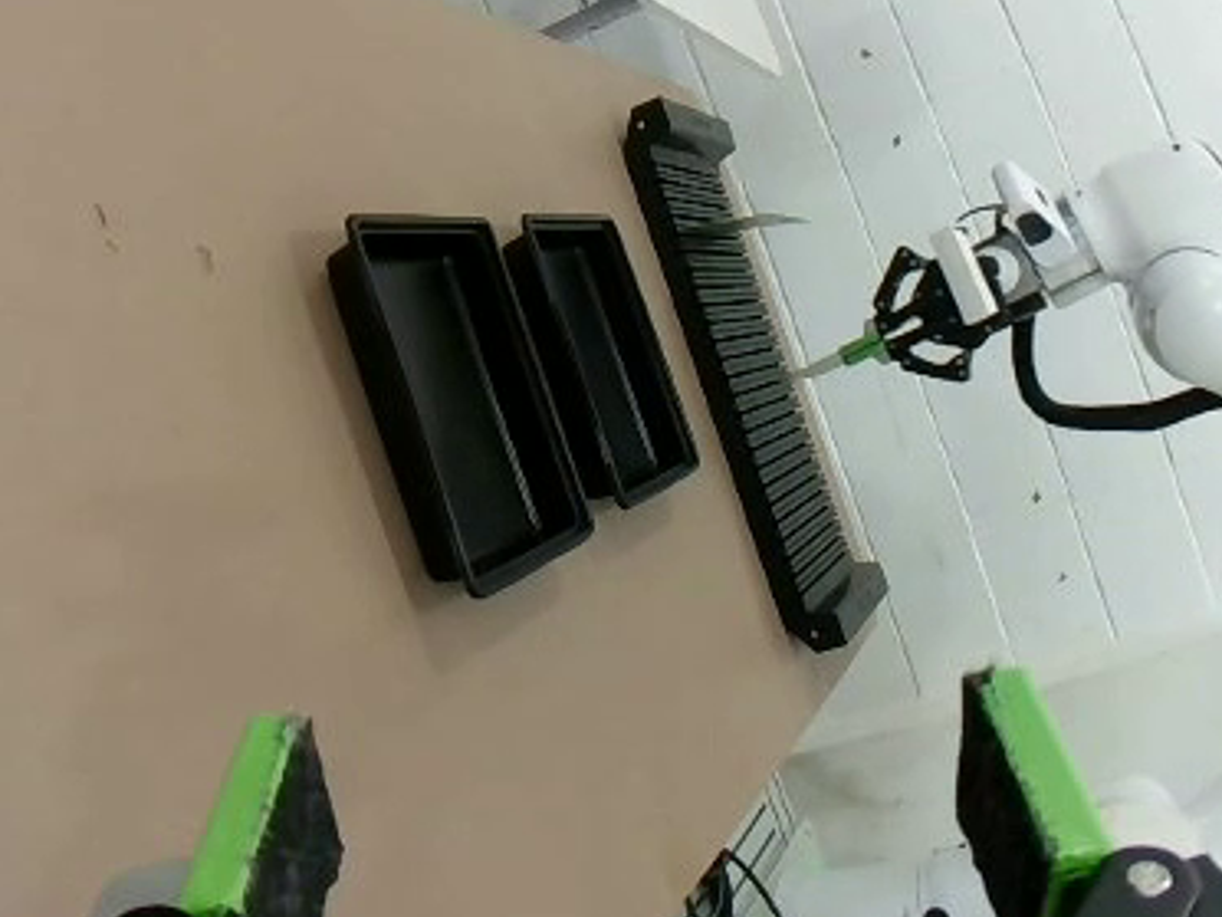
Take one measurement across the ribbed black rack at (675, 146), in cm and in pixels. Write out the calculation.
Physical size ~ 48.2 cm
Opposite edges: (659, 98), (847, 642)
Size in pixels = sqrt((847 - 659)**2 + (642 - 98)**2) = 576 px
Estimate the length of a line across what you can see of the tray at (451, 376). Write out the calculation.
Physical size ~ 19.1 cm
Opposite edges: (397, 217), (520, 578)
Size in pixels = sqrt((520 - 397)**2 + (578 - 217)**2) = 381 px
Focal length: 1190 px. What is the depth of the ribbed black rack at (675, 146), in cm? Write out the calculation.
Distance from the camera = focal length * physical size / size in pixels = 1190 * 48.2 / 576 = 99.6 cm
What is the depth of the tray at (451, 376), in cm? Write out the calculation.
Distance from the camera = focal length * physical size / size in pixels = 1190 * 19.1 / 381 = 59.7 cm
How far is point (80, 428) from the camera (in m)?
0.389
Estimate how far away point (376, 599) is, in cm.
51.2
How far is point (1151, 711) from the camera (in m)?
1.967
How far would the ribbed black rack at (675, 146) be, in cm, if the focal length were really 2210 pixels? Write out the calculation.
Distance from the camera = focal length * physical size / size in pixels = 2210 * 48.2 / 576 = 184.9 cm
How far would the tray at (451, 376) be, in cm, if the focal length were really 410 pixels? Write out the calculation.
Distance from the camera = focal length * physical size / size in pixels = 410 * 19.1 / 381 = 20.6 cm
